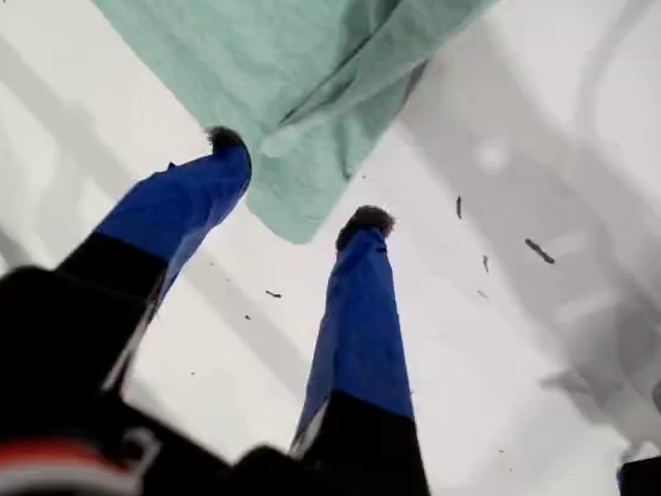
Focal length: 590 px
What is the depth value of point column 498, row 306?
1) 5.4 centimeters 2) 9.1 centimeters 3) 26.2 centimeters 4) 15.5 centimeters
3) 26.2 centimeters

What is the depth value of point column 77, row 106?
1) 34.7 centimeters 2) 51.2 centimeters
1) 34.7 centimeters

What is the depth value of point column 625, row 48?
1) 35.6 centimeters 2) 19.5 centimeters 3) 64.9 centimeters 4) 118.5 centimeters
2) 19.5 centimeters

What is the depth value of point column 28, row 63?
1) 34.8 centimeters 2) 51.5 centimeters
1) 34.8 centimeters

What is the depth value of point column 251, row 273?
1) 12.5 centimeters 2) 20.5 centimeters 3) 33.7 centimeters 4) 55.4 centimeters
3) 33.7 centimeters

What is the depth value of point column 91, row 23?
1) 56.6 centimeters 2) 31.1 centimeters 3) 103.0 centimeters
2) 31.1 centimeters

